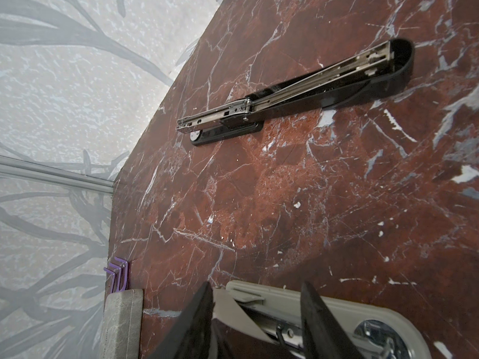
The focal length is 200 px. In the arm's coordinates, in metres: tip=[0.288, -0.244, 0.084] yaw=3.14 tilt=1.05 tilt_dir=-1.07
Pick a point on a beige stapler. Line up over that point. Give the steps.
Beige stapler: at (350, 312)
Spot straight below the gripper: (320, 284)
Gap right in the image: about 0.021 m
Gap up in the image: about -0.014 m
Image right, in the arm's axes = (cos(yaw), sin(yaw)) = (cos(3.14), sin(3.14)) = (-1.000, 0.002)
Image up, in the arm's axes = (-sin(yaw), cos(yaw)) = (-0.002, -1.000)
Move = gap right * image right + gap up * image up = 0.021 * (-1.000, 0.002) + (-0.014) * (-0.002, -1.000) = (-0.021, 0.014) m
Goal = tip + move = (0.288, -0.244) + (-0.021, 0.014) = (0.267, -0.230) m
Length of the move = sqrt((-0.021)^2 + 0.014^2) = 0.025 m
Lined up before the move (within 0.02 m)? 0.025 >= 0.02, so no
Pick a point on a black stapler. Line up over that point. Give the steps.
Black stapler: at (295, 89)
Spot straight below the gripper: (320, 284)
Gap right in the image: about 0.010 m (as if seen from straight overhead; perspective puts the point's pixel left of the landing spot)
Gap up in the image: about 0.147 m
Image right, in the arm's axes = (cos(yaw), sin(yaw)) = (cos(3.14), sin(3.14)) = (-1.000, 0.002)
Image up, in the arm's axes = (-sin(yaw), cos(yaw)) = (-0.002, -1.000)
Move = gap right * image right + gap up * image up = 0.010 * (-1.000, 0.002) + 0.147 * (-0.002, -1.000) = (-0.010, -0.147) m
Goal = tip + move = (0.288, -0.244) + (-0.010, -0.147) = (0.278, -0.391) m
Length of the move = sqrt((-0.010)^2 + (-0.147)^2) = 0.147 m
Lined up before the move (within 0.02 m)? 0.147 >= 0.02, so no
